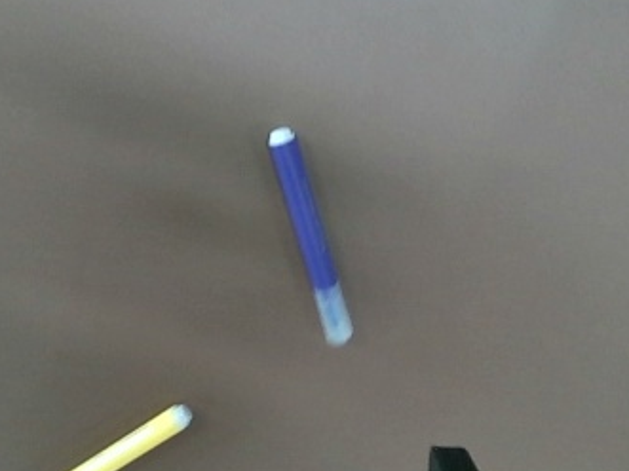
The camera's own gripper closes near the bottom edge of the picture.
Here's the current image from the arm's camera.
In this image, the purple pen at <284, 147> sits on the gripper's right.
According to the wrist camera, the purple pen at <284, 147> sits relative to the claw's center line at 0.06m up.
Along the gripper's pointing direction, the purple pen at <284, 147> lies ahead of the fingertips by 0.25m.
